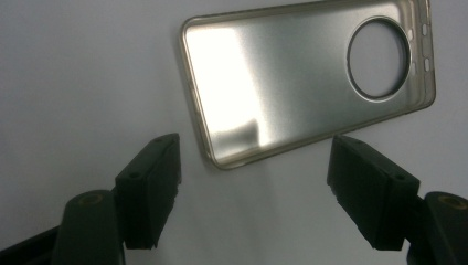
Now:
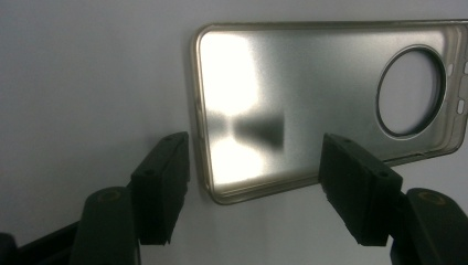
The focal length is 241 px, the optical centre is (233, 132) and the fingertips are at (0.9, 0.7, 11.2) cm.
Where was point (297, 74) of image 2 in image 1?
[273, 53]
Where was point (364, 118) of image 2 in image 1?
[340, 85]
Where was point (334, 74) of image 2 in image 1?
[306, 49]
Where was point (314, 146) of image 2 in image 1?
[299, 114]
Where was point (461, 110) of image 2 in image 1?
[428, 68]
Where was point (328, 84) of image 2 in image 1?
[302, 59]
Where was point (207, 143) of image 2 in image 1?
[203, 117]
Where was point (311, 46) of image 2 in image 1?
[282, 28]
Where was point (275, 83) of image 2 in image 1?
[255, 62]
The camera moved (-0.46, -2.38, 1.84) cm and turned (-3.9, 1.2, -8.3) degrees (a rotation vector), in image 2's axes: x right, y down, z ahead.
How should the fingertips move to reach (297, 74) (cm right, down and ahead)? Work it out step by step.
Match in image 1: (273, 53)
Lens distortion: small
Without the rotation = (273, 53) rotated by (3.9, -1.2, 8.3) degrees = (281, 41)
Disparity in y = 41 - 74 = -33 px
Pixels from centre = 41 - 132 = -91 px
Depth = (focal length * move down - pixels from centre * move ahead) / disparity = (241 * (-2.38) - (-91) * 1.84) / (-33) = (-573.58 - (-167.44)) / (-33) = -406.14 / (-33) = 12.3 cm
Right of the camera = (x - centre x) * depth / focal length = (297 - 233) * 12.3 / 241 = 3.3 cm
Down from the camera = (y - centre y) * depth / focal length = (74 - 132) * 12.3 / 241 = -3.0 cm
From the fingertips = (right, down, depth) - fingertips = (3.3, -3.0, 12.3) - (0.9, 0.7, 11.2) = (2.4, -3.7, 1.1) cm
If I closed now, would that point be between the fingertips? no
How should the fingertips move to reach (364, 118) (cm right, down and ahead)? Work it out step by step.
Match in image 1: (340, 85)
Lens distortion: small
Without the rotation = (340, 85) rotated by (3.9, -1.2, 8.3) degrees = (342, 84)
Disparity in y = 84 - 118 = -34 px
Pixels from centre = 84 - 132 = -48 px
Depth = (focal length * move down - pixels from centre * move ahead) / disparity = (241 * (-2.38) - (-48) * 1.84) / (-34) = (-573.58 - (-88.32)) / (-34) = -485.26 / (-34) = 14.3 cm
Right of the camera = (x - centre x) * depth / focal length = (364 - 233) * 14.3 / 241 = 7.8 cm
Down from the camera = (y - centre y) * depth / focal length = (118 - 132) * 14.3 / 241 = -0.8 cm
From the fingertips = (right, down, depth) - fingertips = (7.8, -0.8, 14.3) - (0.9, 0.7, 11.2) = (6.9, -1.5, 3.1) cm
If I closed now, would that point be between the fingertips? no
